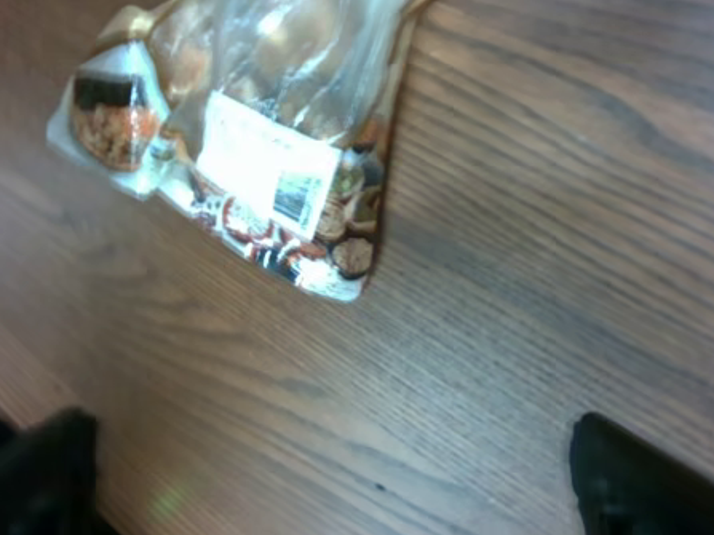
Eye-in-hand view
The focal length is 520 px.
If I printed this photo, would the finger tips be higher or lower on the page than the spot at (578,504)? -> Higher
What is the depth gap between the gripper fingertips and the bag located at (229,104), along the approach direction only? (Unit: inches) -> 4.0 inches
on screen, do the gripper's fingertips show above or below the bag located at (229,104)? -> Below
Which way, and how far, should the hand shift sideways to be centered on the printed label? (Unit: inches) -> Left 1.1 inches
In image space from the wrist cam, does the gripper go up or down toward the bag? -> Up
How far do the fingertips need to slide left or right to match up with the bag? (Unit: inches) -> Left 1.6 inches
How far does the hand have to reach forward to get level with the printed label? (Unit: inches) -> 3.8 inches
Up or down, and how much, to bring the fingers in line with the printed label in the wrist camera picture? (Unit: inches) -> Up 1.0 inches
